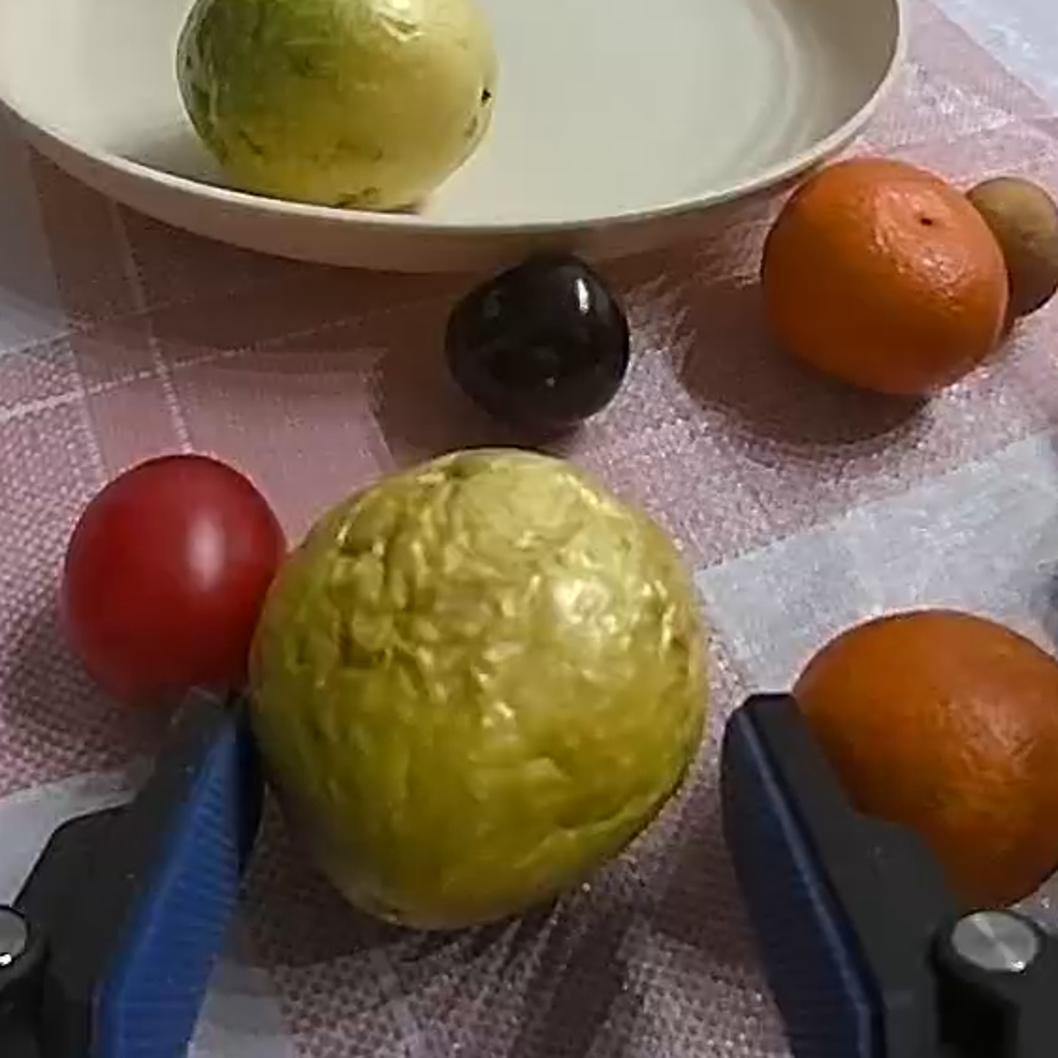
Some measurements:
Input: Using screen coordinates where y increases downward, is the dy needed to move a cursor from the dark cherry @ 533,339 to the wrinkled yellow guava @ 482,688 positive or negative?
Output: positive
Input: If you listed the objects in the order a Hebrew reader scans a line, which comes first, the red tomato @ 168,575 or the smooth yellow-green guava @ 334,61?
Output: the smooth yellow-green guava
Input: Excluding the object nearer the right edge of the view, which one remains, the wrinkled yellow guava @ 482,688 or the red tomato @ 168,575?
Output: the red tomato
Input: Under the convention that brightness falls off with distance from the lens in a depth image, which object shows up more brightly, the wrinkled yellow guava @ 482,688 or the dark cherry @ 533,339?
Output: the wrinkled yellow guava
